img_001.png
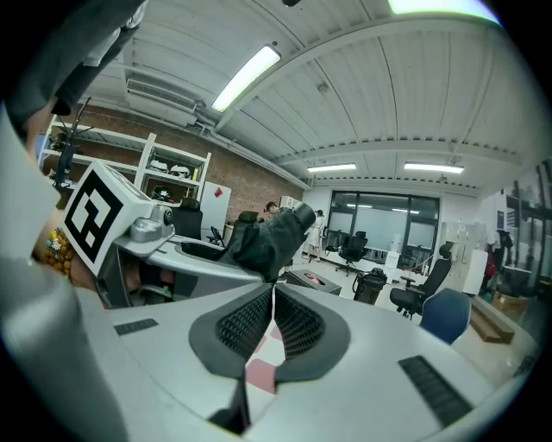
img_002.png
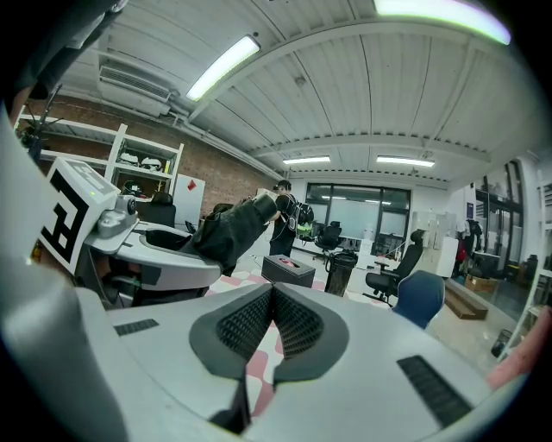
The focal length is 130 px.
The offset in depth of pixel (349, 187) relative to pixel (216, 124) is 1.70 m.
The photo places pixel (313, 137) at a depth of 2.59 m.
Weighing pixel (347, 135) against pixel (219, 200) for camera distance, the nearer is pixel (347, 135).
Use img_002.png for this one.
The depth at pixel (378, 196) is 3.60 m.
